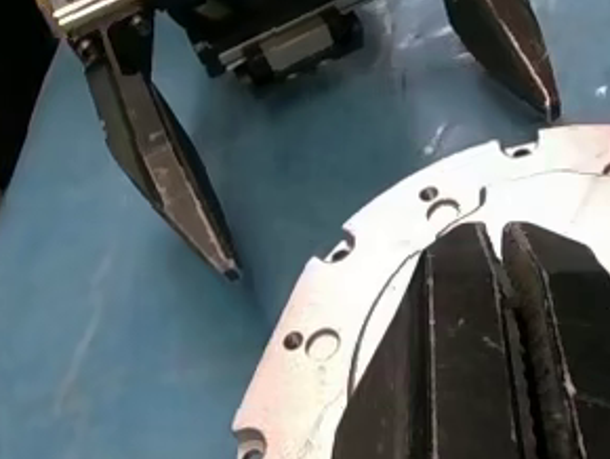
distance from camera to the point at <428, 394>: 0.066m
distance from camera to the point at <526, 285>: 0.083m
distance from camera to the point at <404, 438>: 0.064m
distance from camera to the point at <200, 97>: 0.274m
